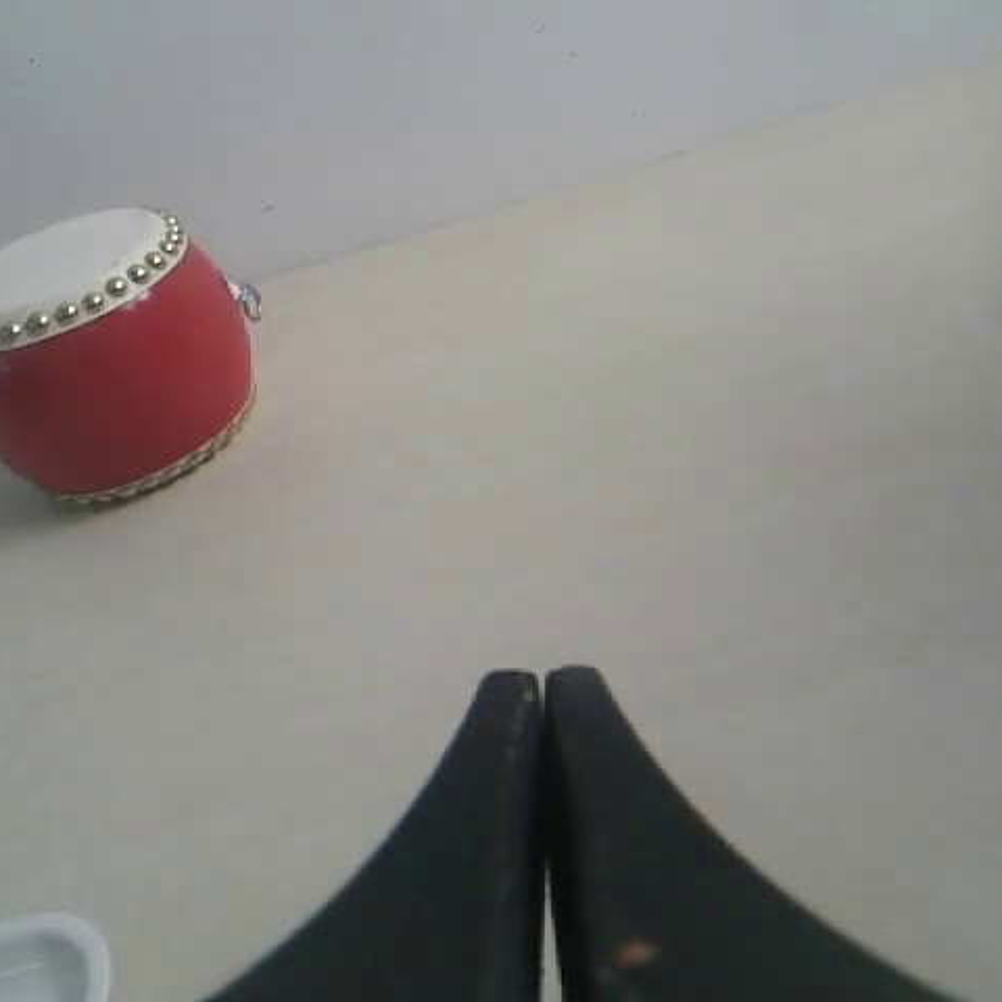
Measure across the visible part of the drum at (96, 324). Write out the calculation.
Real span ≈ 14.2 cm
Endpoints: (69, 220), (141, 493)
Span in the image = sqrt((141 - 69)^2 + (493 - 220)^2) = 282 px
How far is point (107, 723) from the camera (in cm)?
37.8
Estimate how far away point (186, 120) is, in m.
0.61
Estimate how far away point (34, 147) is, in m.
0.61
